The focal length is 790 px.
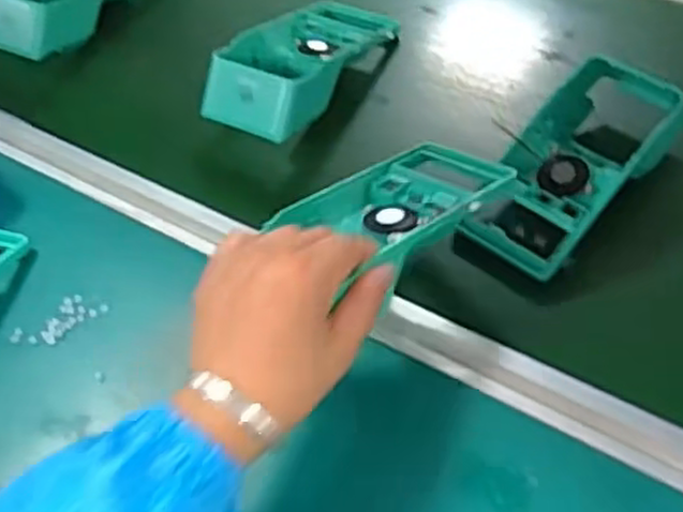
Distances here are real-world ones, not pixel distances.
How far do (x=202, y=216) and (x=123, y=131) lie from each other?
121mm

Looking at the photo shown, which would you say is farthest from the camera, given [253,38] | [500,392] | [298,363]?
[253,38]

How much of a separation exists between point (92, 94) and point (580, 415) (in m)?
0.474

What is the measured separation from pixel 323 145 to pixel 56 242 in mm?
210

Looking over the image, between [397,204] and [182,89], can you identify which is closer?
[397,204]

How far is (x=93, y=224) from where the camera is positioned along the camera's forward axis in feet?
1.863

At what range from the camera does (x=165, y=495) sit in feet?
1.068

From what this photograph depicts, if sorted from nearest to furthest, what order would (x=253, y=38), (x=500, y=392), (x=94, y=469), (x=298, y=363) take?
(x=94, y=469), (x=298, y=363), (x=500, y=392), (x=253, y=38)

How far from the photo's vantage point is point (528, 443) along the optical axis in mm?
438

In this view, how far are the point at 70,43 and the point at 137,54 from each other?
5.8cm

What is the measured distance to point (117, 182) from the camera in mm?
589

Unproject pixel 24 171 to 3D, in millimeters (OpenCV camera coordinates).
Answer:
(-230, -61, 589)

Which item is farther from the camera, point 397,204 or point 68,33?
point 68,33

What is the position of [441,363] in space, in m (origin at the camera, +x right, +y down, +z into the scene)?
(0.060, 0.065, 0.476)

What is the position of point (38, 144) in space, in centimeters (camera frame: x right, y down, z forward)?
(-23.0, -8.5, 61.6)

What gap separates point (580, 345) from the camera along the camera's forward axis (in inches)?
19.77

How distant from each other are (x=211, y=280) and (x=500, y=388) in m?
0.184

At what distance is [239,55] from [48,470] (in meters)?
0.387

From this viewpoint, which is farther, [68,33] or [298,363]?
[68,33]

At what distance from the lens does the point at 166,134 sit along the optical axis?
64.2cm

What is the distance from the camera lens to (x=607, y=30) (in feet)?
2.269

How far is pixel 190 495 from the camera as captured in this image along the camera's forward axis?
0.336 meters

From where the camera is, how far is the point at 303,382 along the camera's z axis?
0.370 metres
